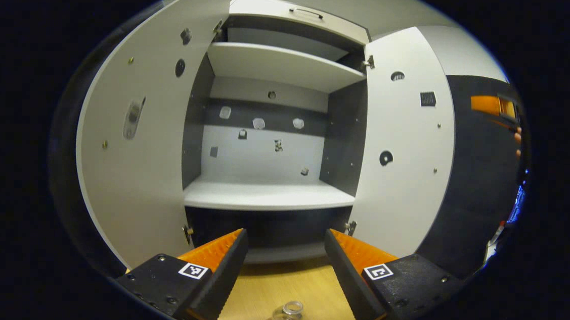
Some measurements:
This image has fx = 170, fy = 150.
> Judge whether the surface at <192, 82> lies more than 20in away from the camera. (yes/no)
No.
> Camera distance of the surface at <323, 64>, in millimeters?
Approximately 388mm.
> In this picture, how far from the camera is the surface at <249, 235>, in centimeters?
Approximately 46.3cm.
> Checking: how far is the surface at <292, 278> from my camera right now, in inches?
Approximately 14.9in.
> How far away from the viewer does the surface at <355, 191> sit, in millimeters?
Approximately 425mm.
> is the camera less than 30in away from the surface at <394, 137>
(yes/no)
Yes.
